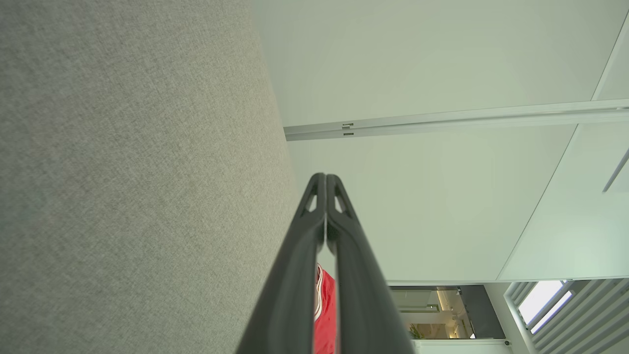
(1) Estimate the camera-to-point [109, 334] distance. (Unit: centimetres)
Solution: approx. 13.2 centimetres
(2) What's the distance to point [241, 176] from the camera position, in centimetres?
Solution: approx. 27.2 centimetres
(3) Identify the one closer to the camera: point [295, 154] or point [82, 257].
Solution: point [82, 257]
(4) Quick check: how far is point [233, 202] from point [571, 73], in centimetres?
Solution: approx. 95.5 centimetres
